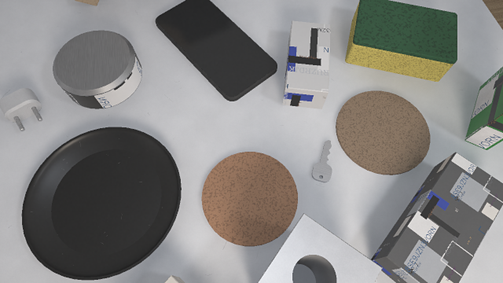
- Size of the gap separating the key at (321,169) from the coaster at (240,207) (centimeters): 1.9
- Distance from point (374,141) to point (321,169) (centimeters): 6.5
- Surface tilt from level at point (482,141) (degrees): 90
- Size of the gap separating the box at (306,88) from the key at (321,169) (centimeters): 3.8
